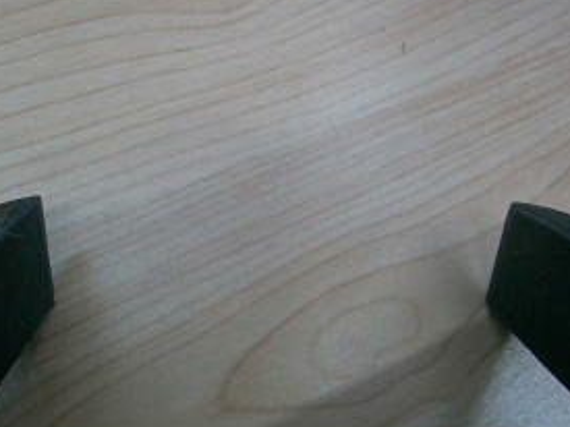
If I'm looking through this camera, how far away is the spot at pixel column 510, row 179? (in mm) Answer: 116 millimetres
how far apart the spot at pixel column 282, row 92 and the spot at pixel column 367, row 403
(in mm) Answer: 76 millimetres
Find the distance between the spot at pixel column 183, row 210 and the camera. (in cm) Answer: 10.2 centimetres
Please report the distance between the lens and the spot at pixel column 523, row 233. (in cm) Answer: 8.1 centimetres
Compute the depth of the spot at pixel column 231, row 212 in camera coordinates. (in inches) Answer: 4.1 inches
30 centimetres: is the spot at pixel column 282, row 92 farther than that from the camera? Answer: No
